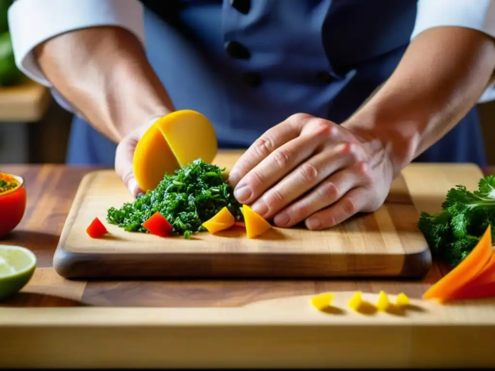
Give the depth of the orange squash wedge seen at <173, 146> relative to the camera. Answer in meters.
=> about 1.042 m
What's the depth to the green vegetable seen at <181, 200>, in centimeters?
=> about 97.8 cm
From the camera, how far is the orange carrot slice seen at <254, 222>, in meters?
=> about 0.957 m
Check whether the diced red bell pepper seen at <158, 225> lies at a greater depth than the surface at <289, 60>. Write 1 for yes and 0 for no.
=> 0
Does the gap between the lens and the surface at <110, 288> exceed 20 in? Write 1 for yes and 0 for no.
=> 1
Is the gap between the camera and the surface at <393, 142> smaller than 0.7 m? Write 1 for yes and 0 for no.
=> 0
